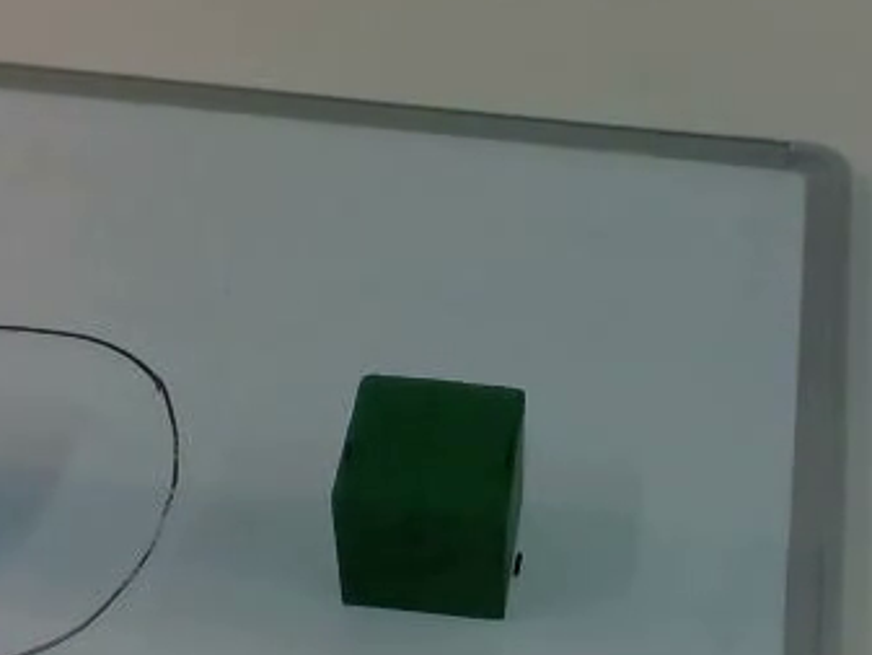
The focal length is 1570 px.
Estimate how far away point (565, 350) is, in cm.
54.1
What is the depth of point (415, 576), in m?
0.453
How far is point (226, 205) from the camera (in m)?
0.591
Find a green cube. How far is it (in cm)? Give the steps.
Location: (425, 500)
Edges: (414, 609), (438, 382)
Size in the image = sqrt((438 - 414)^2 + (609 - 382)^2) = 228 px
Actual size ≈ 6.7 cm
Distance from the camera = focal length * actual size / size in the image = 1570 * 6.7 / 228 = 46.1 cm
